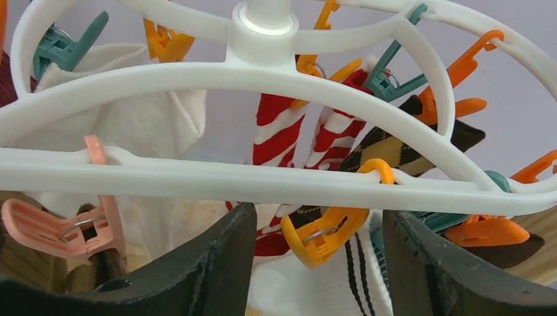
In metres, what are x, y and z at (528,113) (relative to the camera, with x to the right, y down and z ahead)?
(0.364, -0.065, 0.524)

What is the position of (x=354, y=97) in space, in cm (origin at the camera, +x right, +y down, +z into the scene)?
(2.7, -2.1, 13.3)

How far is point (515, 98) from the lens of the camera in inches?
20.00

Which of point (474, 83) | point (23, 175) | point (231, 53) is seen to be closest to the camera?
point (23, 175)

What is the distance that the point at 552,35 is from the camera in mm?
435

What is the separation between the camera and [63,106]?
0.391ft

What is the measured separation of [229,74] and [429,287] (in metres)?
0.096

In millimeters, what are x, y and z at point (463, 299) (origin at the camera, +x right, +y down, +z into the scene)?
(32, 24, 63)

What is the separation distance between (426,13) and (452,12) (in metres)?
0.014

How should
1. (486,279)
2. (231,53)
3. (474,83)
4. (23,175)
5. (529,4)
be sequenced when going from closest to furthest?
(486,279) → (23,175) → (231,53) → (529,4) → (474,83)

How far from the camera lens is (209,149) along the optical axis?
654mm

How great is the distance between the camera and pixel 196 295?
0.079 meters

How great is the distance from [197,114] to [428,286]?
0.159m

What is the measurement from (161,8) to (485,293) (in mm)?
145

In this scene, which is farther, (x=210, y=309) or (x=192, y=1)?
(x=192, y=1)

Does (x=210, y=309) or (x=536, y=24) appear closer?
(x=210, y=309)

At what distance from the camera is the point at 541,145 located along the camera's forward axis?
569 mm

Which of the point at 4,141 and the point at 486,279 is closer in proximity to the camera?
the point at 486,279

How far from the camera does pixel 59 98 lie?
4.65 inches

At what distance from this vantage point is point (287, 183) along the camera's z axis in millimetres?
118

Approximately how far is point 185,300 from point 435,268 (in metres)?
0.052

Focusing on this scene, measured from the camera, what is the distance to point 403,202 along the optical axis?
0.406 ft
